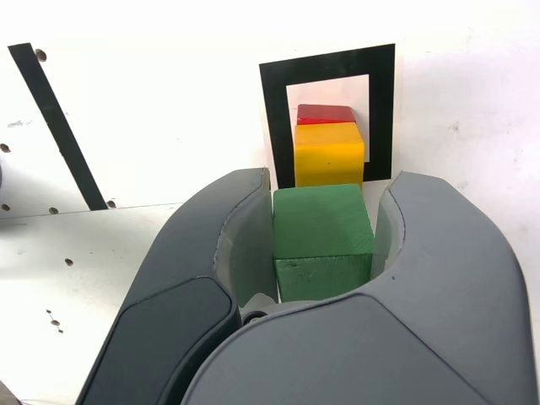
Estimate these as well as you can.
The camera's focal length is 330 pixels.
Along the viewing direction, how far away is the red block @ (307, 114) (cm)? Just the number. 24.2
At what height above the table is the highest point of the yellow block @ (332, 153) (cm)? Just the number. 7.8
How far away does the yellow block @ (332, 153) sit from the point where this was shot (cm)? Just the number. 19.4
